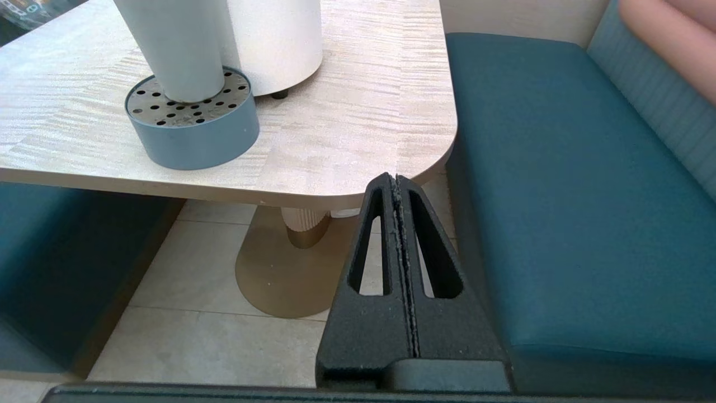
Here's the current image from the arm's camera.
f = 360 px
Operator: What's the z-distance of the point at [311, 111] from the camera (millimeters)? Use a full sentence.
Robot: Measured from the camera, the point at [311, 111] is 407 mm away.
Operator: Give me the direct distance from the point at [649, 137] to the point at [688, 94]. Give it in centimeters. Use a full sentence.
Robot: A string stretched from the point at [649, 137] to the point at [688, 94] would measure 14.4 cm.
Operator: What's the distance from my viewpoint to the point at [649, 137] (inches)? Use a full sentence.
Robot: The point at [649, 137] sits 33.9 in from the camera.
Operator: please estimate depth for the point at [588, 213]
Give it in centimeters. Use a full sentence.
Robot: Looking through the camera, the point at [588, 213] is about 67.2 cm away.
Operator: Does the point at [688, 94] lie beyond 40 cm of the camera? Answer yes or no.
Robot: Yes
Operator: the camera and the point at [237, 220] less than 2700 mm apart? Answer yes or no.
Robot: Yes
